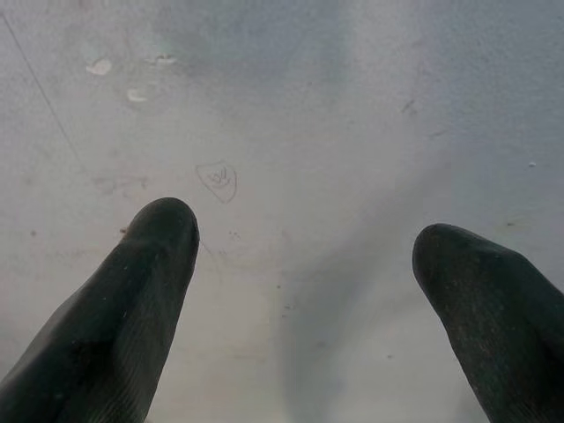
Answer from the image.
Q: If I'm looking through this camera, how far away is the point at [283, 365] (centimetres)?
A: 50.6cm
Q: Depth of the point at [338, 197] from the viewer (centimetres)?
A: 30.1cm
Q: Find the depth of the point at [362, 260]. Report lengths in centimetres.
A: 35.1cm
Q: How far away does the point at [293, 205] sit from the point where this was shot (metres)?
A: 0.310m
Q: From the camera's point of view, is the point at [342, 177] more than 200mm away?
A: Yep
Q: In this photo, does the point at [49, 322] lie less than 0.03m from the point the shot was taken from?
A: Nope
